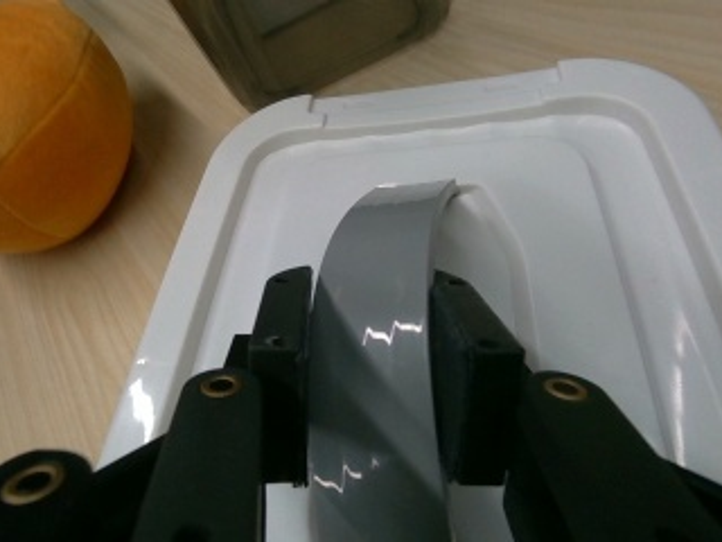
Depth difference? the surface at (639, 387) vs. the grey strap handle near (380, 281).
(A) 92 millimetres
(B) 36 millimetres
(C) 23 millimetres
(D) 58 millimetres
C
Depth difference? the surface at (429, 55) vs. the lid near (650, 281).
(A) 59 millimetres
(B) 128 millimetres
B
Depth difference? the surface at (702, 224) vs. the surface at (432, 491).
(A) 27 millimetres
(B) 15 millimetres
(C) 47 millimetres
C
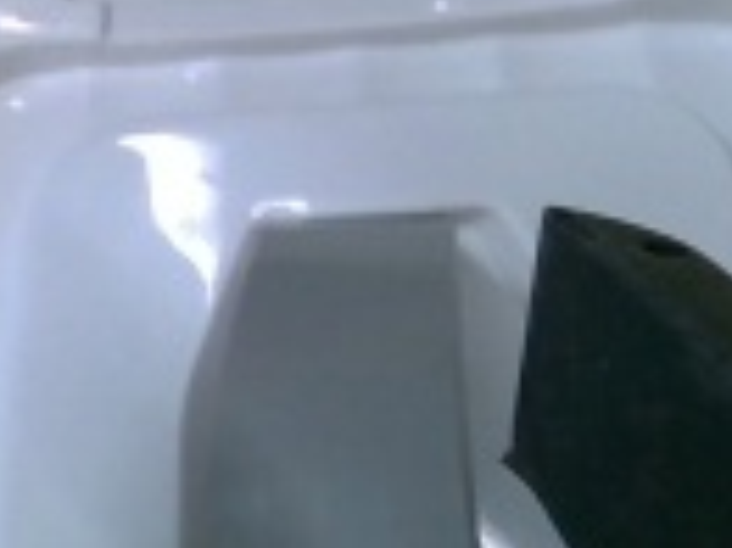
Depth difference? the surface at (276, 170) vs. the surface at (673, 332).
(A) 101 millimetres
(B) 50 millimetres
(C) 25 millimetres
A
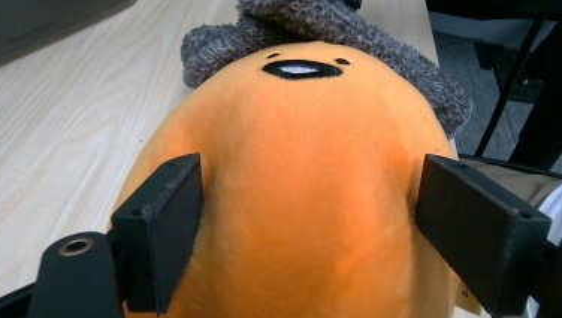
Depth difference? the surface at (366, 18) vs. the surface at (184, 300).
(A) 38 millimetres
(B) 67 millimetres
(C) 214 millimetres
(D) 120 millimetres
C
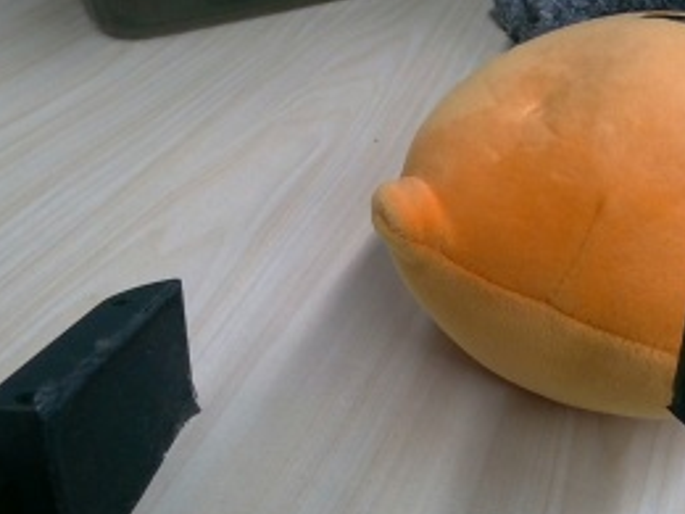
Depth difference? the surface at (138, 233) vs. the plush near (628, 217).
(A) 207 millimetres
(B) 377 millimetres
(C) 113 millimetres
C
